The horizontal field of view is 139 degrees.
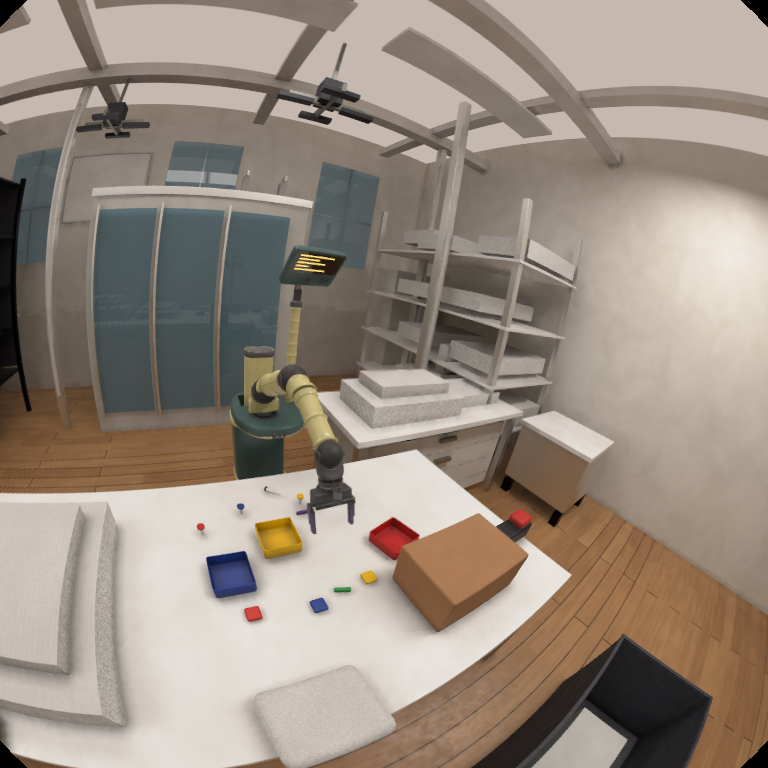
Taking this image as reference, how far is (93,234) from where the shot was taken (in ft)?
5.725

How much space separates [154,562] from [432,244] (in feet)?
11.179

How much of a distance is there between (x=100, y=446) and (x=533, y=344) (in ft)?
15.864

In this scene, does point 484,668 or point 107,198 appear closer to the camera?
point 484,668

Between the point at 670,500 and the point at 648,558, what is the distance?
60.9cm

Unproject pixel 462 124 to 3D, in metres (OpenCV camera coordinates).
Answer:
(0.740, -2.447, 2.210)

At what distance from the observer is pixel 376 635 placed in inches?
28.10

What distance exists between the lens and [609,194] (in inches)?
91.86

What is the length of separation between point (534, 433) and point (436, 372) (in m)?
1.117

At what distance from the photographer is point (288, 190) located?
3797 mm

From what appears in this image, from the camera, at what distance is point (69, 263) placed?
2.458 metres

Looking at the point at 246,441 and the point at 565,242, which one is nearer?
the point at 246,441

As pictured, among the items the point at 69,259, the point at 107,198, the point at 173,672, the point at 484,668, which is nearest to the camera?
the point at 173,672

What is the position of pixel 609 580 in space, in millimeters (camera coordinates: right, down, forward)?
(1781, 1552, 1702)

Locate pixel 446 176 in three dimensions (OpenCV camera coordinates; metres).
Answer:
(1.023, -3.398, 4.337)

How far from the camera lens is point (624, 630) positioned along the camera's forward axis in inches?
48.61

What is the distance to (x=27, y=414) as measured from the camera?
2055 millimetres

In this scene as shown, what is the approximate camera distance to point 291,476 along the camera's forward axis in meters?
1.377

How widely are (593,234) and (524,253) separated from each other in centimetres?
136.1

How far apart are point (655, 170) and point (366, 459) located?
384.6 cm

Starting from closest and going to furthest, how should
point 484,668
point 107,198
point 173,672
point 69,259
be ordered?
point 173,672
point 484,668
point 107,198
point 69,259

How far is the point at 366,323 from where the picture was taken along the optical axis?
4146mm
